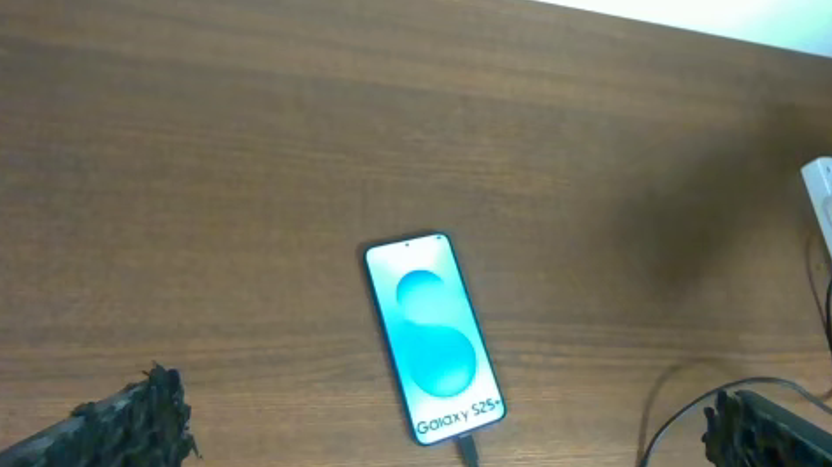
Let me know the length of the phone at <425, 309>. (in cm)
Answer:
15.8 cm
From this photo, how wide is the phone at <425, 309>? (in cm)
Answer:
7.2 cm
